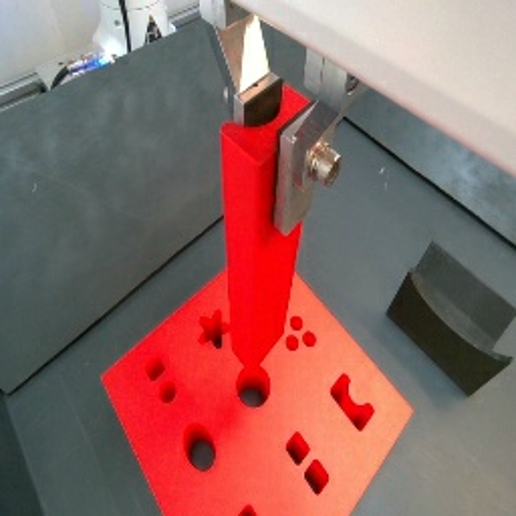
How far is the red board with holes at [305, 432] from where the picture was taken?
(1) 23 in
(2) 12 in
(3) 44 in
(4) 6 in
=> (2)
